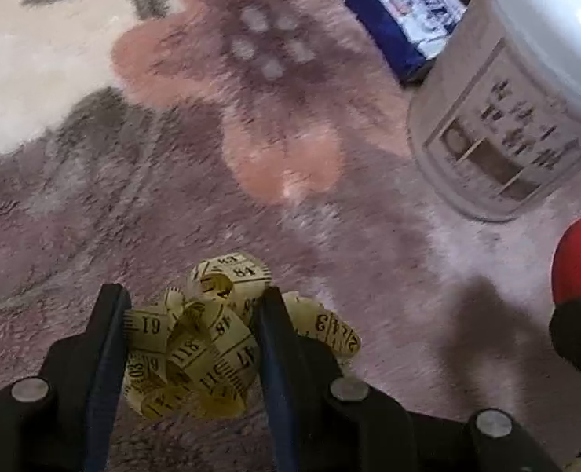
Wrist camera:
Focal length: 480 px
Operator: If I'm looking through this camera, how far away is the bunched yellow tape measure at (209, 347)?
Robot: The distance between the lens and the bunched yellow tape measure at (209, 347) is 11.1 cm.
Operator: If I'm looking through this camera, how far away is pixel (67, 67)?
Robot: The distance between the lens and pixel (67, 67) is 24.7 cm.
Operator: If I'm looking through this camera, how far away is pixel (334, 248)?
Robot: The distance between the lens and pixel (334, 248) is 23.8 cm.
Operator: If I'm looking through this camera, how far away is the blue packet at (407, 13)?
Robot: The distance between the lens and the blue packet at (407, 13) is 28.6 cm.
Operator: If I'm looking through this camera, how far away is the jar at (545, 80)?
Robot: The distance between the lens and the jar at (545, 80) is 16.7 cm.
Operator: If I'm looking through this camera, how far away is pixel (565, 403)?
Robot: The distance between the lens and pixel (565, 403) is 23.0 cm.
